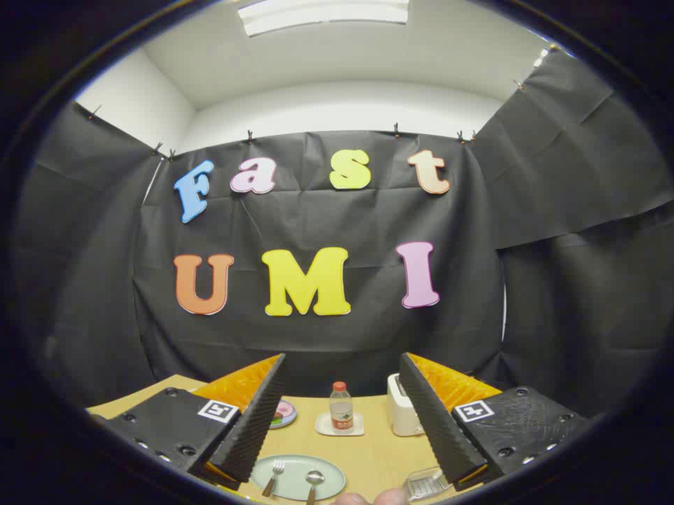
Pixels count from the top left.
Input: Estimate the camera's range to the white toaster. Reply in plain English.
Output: Looks like 37.7 cm.
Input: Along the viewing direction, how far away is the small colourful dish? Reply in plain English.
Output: It's 52.4 cm away.
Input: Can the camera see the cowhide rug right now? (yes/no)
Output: no
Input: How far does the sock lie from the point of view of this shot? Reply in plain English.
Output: I can't see the sock here.
